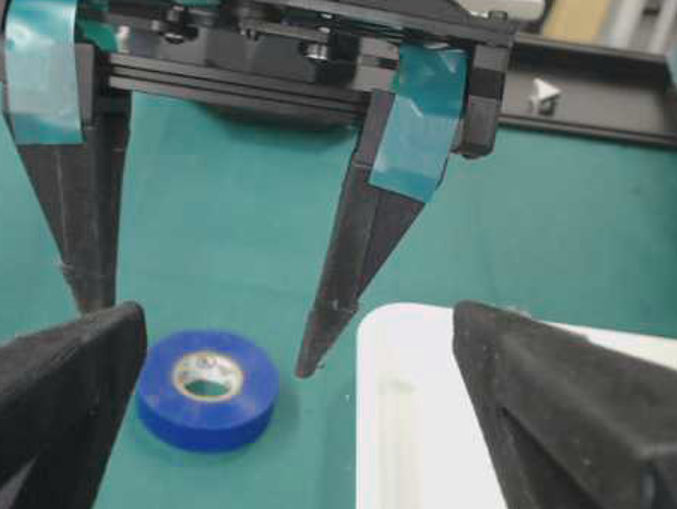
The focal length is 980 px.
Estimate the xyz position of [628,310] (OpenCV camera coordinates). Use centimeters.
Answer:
(18.8, 3.6, 63.5)

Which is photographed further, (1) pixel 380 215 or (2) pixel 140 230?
(2) pixel 140 230

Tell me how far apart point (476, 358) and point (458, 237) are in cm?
53.0

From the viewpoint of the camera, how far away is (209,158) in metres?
0.69

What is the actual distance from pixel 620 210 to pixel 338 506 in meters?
0.37

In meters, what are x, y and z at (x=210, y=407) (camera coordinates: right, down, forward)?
(-0.063, 0.076, 0.480)

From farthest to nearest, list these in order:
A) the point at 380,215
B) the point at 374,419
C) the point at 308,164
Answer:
the point at 308,164
the point at 374,419
the point at 380,215

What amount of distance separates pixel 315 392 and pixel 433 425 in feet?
0.21

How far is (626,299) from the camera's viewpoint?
64.4 cm

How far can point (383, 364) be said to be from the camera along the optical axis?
1.702ft

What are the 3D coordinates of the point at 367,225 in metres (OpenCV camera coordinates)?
(0.007, -0.007, 0.253)

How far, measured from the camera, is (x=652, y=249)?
2.290ft

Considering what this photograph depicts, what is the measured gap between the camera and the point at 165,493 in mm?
455

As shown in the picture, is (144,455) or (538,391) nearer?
(538,391)

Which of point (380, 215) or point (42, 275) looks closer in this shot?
point (380, 215)

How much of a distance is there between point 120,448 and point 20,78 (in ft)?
0.91

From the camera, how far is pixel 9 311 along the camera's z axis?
536 mm

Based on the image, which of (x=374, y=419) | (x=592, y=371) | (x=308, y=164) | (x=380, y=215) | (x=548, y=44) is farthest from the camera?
(x=548, y=44)

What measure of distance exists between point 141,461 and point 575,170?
1.465 ft

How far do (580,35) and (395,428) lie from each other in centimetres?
219.8

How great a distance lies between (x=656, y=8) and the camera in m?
2.74

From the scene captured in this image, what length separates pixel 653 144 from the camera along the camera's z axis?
0.82 meters

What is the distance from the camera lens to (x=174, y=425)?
0.47 m
